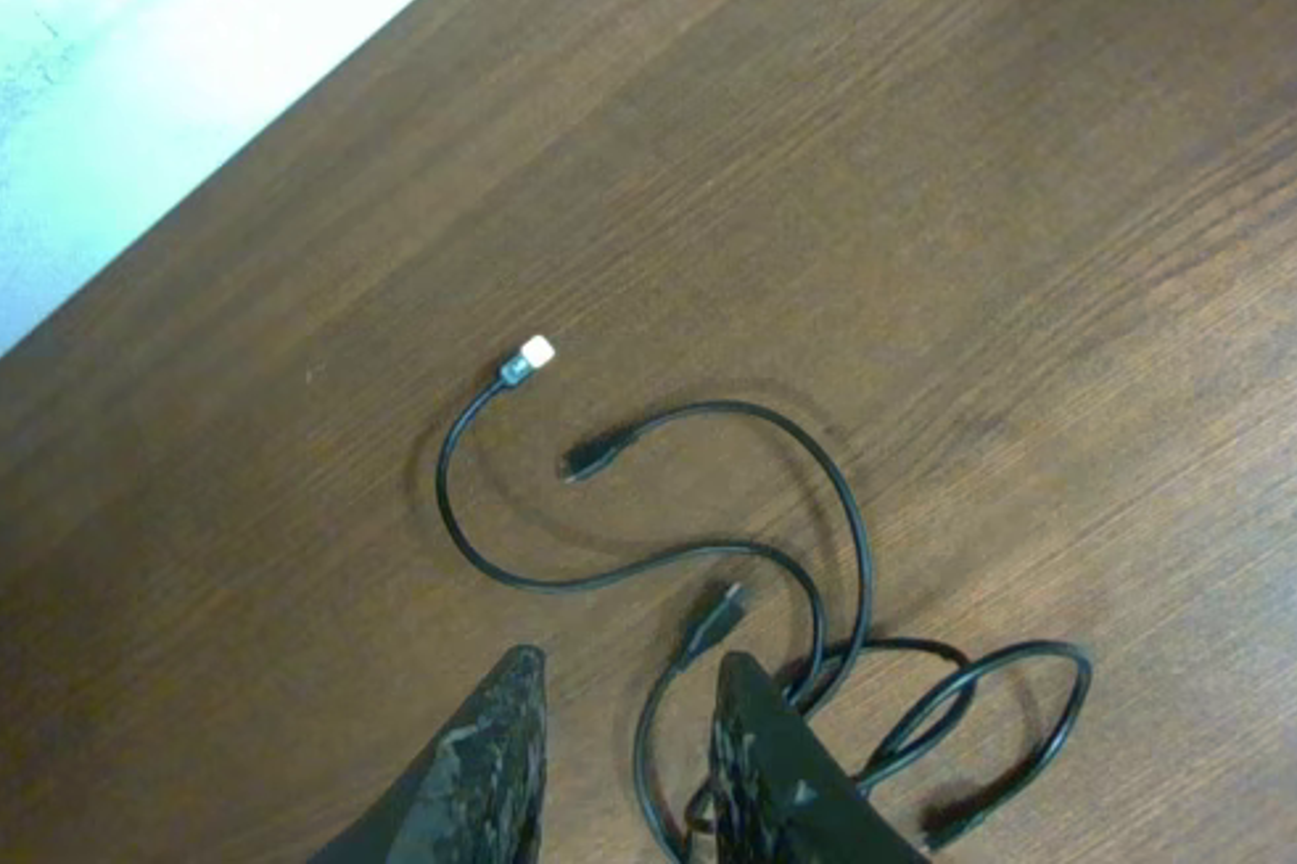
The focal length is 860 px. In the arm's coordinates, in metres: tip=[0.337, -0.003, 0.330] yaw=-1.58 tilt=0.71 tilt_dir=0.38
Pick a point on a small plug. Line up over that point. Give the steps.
Small plug: at (717, 622)
Spot straight below the gripper: (857, 591)
Offset right in the image ≈ -0.068 m
Offset up in the image ≈ -0.017 m
Image right, in the arm's axes = (cos(yaw), sin(yaw)) = (cos(-1.58), sin(-1.58)) = (-0.009, -1.000)
Image up, in the arm's axes = (-sin(yaw), cos(yaw)) = (1.000, -0.009)
Move = offset right × image right + offset up × image up = -0.068 × (-0.009, -1.000) + (-0.017) × (1.000, -0.009) = (-0.016, 0.068) m
New position = tip + move = (0.337, -0.003) + (-0.016, 0.068) = (0.321, 0.065) m
Distance to move = √((-0.016)² + 0.068²) = 0.070 m
Lined up before the move (within 0.02 m)? 0.070 ≥ 0.02, so no
